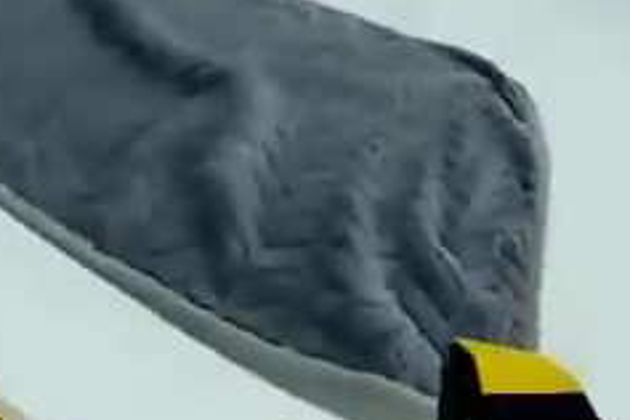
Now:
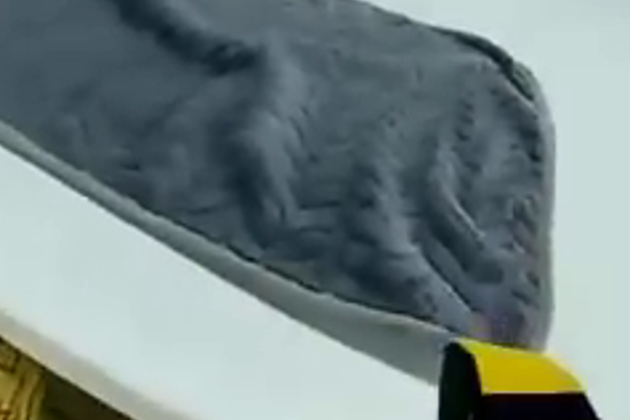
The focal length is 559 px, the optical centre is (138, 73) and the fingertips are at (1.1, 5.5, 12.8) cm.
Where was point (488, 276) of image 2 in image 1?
[470, 323]
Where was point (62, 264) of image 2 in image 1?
[7, 306]
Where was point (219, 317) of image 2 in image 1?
[174, 372]
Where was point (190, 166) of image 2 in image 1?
[150, 198]
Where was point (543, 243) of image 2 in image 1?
[533, 285]
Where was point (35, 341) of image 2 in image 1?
out of view
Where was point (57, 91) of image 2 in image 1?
[16, 114]
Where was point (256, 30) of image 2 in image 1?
[231, 47]
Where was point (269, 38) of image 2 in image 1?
[246, 55]
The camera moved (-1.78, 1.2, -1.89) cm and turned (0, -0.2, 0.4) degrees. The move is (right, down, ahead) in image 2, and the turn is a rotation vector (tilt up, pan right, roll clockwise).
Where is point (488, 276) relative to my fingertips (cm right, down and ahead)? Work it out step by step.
Same point in image 1: (470, 323)
Lens distortion: too large to triangulate
Depth ≈ 19.9 cm
Right of the camera ≈ 15.4 cm
Down from the camera ≈ 9.0 cm
Offset = (right, down, depth) − fingertips = (15.4, 9.0, 19.9) − (1.1, 5.5, 12.8) = (14.3, 3.5, 7.1) cm
Would closing now pinch that exact spot? no
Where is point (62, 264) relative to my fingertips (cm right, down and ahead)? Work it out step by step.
Same point in image 1: (7, 306)
Lens distortion: too large to triangulate
Depth ≈ 21.2 cm
Right of the camera ≈ -3.0 cm
Down from the camera ≈ 7.6 cm
Offset = (right, down, depth) − fingertips = (-3.0, 7.6, 21.2) − (1.1, 5.5, 12.8) = (-4.1, 2.1, 8.4) cm
Would closing now pinch that exact spot? no
